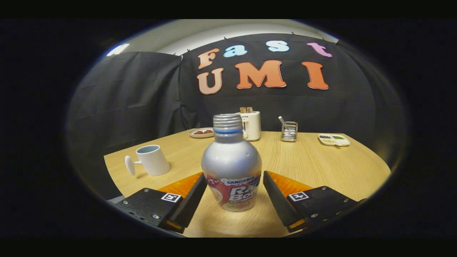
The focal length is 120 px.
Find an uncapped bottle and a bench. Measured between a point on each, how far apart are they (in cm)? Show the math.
Uncapped bottle: pixel (231, 167), depth ≈ 10.2 cm
Bench: pixel (321, 167), depth ≈ 22.5 cm
Gap across the image ≈ 24.2 cm
Depth gap = 22.5 - 10.2 = 12.3 cm
Total distance = √(gap across the image² + depth gap²) = √(24.2² + 12.3²) = 27.1 cm
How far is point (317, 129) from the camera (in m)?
0.67
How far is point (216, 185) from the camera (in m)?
0.11
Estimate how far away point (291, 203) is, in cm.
6.6
